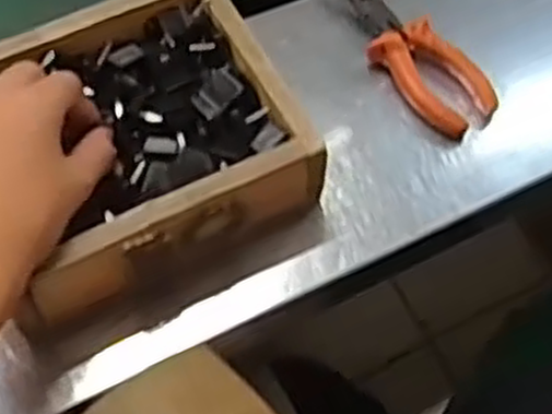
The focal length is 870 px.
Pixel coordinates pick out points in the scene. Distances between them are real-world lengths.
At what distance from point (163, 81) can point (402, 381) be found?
0.969 m

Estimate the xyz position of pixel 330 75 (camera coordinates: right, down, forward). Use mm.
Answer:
(37, -88, 579)

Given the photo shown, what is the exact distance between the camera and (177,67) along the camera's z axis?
519 millimetres

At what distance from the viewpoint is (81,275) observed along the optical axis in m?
0.440

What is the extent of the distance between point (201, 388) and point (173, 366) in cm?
1.8

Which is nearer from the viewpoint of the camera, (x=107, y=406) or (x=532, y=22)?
(x=107, y=406)

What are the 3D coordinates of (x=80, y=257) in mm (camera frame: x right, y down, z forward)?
(-94, 23, 437)

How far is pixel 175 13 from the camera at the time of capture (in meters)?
0.525

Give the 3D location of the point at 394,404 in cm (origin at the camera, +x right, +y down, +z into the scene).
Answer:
(18.5, 30.4, 138.8)

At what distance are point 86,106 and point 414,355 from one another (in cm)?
98.7

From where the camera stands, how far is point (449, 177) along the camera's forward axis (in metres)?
0.538

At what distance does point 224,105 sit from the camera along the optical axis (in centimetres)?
49.7

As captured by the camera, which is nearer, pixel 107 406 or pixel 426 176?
pixel 107 406

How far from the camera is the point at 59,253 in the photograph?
43.8cm

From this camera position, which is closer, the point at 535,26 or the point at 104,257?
the point at 104,257

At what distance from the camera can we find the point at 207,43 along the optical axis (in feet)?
1.696

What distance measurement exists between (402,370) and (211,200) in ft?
3.262

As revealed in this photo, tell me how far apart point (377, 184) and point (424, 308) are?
0.909 meters

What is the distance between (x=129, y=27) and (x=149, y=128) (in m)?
0.067

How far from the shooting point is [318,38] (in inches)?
23.73

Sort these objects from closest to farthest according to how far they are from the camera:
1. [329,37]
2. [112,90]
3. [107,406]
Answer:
[107,406] → [112,90] → [329,37]

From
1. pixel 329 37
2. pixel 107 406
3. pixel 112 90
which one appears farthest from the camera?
pixel 329 37

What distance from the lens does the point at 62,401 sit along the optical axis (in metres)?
0.581
